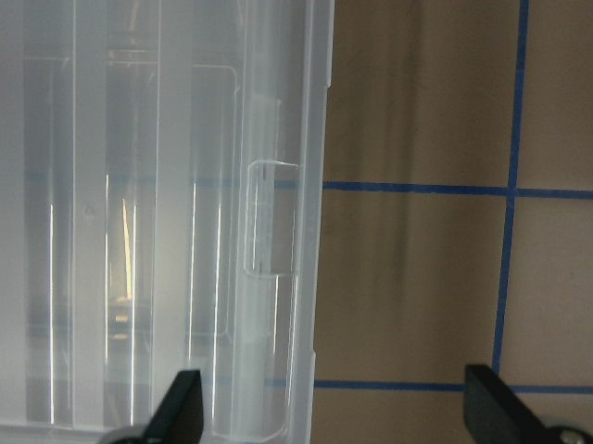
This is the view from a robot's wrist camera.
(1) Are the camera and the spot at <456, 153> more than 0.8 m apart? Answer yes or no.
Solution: No.
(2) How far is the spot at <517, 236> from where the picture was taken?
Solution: The camera is 0.503 m from the spot at <517, 236>.
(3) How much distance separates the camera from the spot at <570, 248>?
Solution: Its depth is about 0.505 m.
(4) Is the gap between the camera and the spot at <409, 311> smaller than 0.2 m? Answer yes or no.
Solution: No.
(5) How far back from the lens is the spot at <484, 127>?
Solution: Estimated at 0.489 m.
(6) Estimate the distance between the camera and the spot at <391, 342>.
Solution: The depth is 0.517 m.
